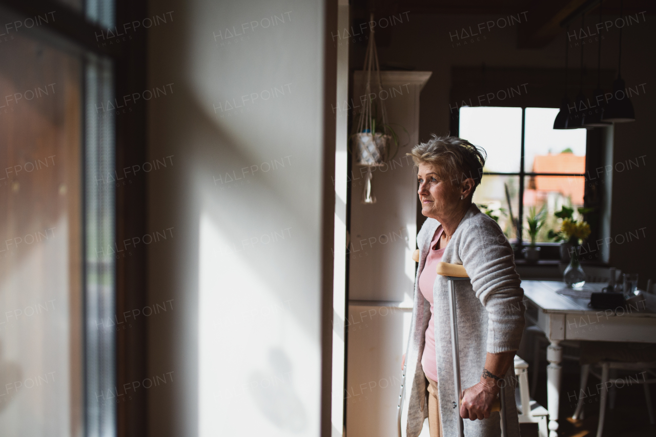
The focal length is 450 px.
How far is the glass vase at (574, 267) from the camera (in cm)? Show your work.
Edges: (574, 246), (574, 289)
True span ≈ 30.2 cm
Span in the image = 289 − 246 = 43 px
Depth = focal length × true span / span in the image = 450 × 30.2 / 43 = 316.0 cm
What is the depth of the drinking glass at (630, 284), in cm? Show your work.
Edges: (627, 273), (626, 299)
True span ≈ 16.4 cm
Span in the image = √((627 − 626)² + (299 − 273)²) = 26 px
Depth = focal length × true span / span in the image = 450 × 16.4 / 26 = 283.8 cm
